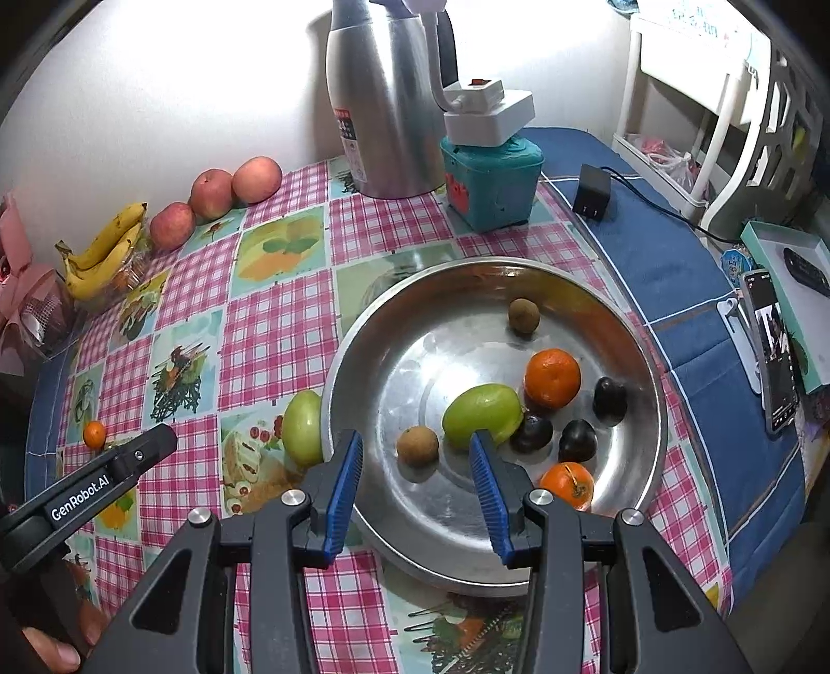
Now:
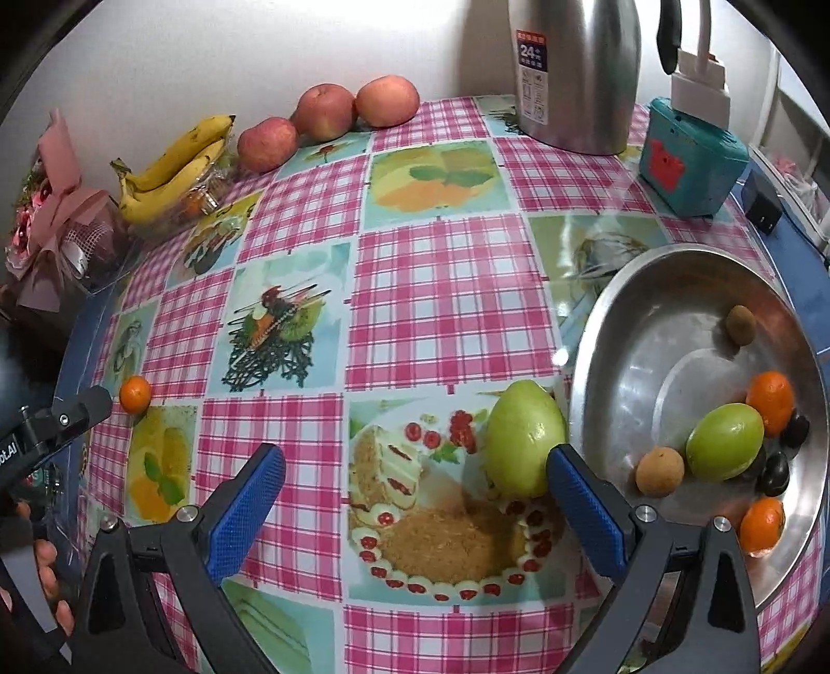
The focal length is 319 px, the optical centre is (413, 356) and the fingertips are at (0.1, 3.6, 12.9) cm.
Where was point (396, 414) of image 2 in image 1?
[245, 422]
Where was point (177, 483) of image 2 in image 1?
[128, 495]
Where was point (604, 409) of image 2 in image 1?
[369, 403]
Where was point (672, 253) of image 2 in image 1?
[429, 274]
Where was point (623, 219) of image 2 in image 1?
[418, 251]
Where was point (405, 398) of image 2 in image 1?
[249, 412]
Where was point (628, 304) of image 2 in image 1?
[386, 322]
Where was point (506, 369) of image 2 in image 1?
[306, 385]
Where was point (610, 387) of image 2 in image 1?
[376, 386]
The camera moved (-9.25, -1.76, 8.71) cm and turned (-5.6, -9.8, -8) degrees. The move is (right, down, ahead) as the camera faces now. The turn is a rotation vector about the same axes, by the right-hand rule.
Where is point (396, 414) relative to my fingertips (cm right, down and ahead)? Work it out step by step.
In image 1: (245, 422)
Lens distortion: too large to triangulate
Depth by eye: about 17.1 cm
Right of the camera = (x - centre x) * depth / focal length = (396 - 413) * 17.1 / 319 = -0.9 cm
Down from the camera = (y - centre y) * depth / focal length = (414 - 356) * 17.1 / 319 = 3.1 cm
Offset = (right, down, depth) - fingertips = (-0.9, 3.1, 17.1) - (0.1, 3.6, 12.9) = (-1.0, -0.5, 4.2) cm
Between the fingers? no
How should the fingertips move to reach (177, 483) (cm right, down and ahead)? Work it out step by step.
In image 1: (128, 495)
Lens distortion: too large to triangulate
Depth by eye: about 18.2 cm
Right of the camera: about -18.4 cm
Down from the camera: about 9.9 cm
Offset = (right, down, depth) - fingertips = (-18.4, 9.9, 18.2) - (0.1, 3.6, 12.9) = (-18.5, 6.3, 5.3) cm
Between the fingers? no
